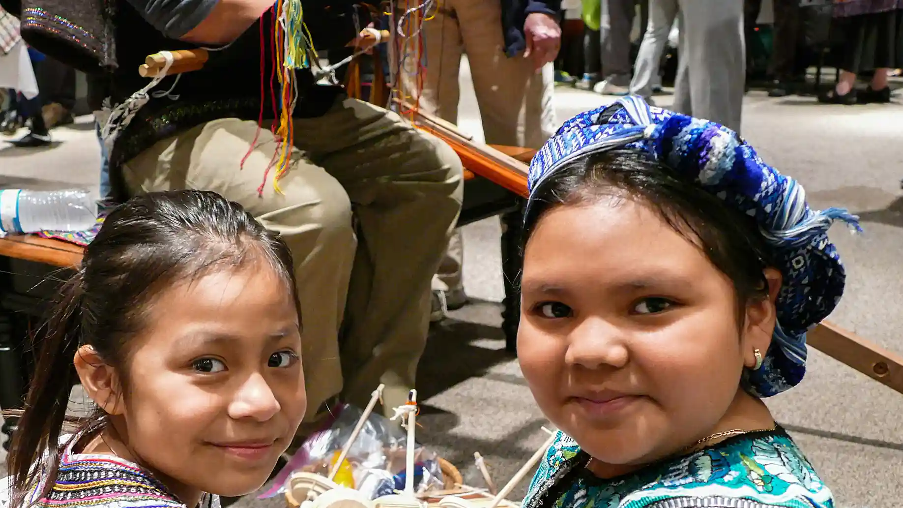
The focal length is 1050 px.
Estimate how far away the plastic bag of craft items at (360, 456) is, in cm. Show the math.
Endpoints: (263, 489), (442, 483)
Actual span ≈ 33.9 cm
Span in the image = √((442 - 263)² + (489 - 483)²) = 179 px
Depth = focal length · actual span / span in the image = 1050 · 33.9 / 179 = 198.9 cm
